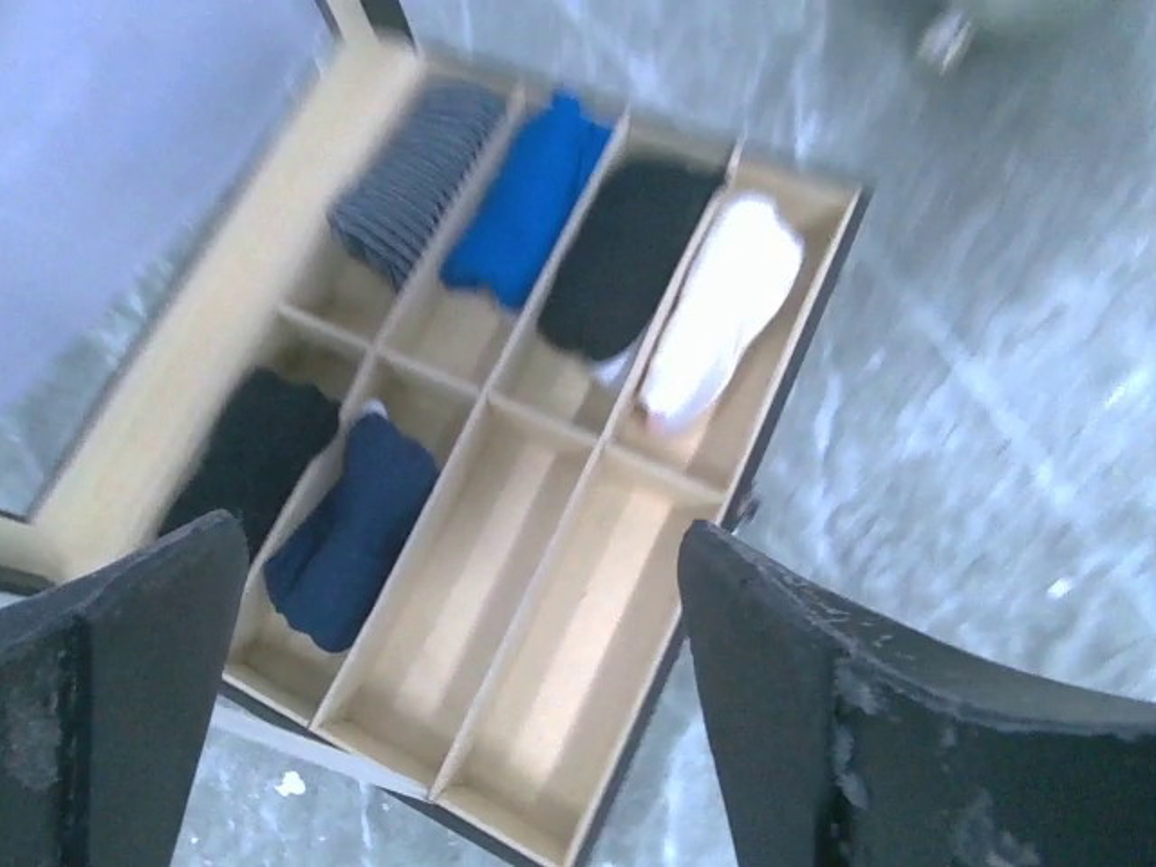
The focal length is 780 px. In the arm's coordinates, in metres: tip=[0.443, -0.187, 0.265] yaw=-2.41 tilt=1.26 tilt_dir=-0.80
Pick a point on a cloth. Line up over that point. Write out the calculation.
Cloth: pixel (499, 253)
Going straight down, the gripper lands at: (541, 657)
Offset right in the picture ≈ -0.013 m
Offset up in the picture ≈ 0.184 m
Picture right, in the arm's axes = (cos(yaw), sin(yaw)) = (cos(-2.41), sin(-2.41)) = (-0.744, -0.668)
Picture up, in the arm's axes = (-sin(yaw), cos(yaw)) = (0.668, -0.744)
Move = offset right × picture right + offset up × picture up = -0.013 × (-0.744, -0.668) + 0.184 × (0.668, -0.744) = (0.133, -0.128) m
New position = tip + move = (0.443, -0.187) + (0.133, -0.128) = (0.576, -0.315) m
Length of the move = √(0.133² + (-0.128)²) = 0.185 m
Lined up to begin with (within 0.02 m)? 0.185 ≥ 0.02, so no
